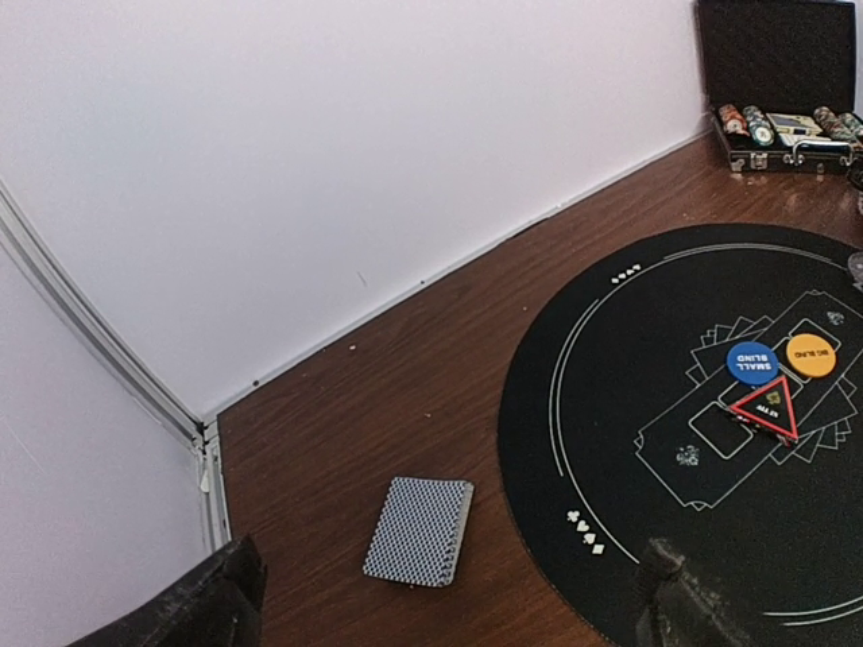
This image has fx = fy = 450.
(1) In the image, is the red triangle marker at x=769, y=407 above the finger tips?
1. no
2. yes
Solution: 2
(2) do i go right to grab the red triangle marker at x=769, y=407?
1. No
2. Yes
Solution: 2
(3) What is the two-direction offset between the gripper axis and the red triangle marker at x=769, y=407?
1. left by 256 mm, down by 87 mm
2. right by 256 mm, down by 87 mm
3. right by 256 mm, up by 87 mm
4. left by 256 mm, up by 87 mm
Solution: 2
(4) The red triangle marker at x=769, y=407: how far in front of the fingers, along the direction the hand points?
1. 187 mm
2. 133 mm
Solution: 1
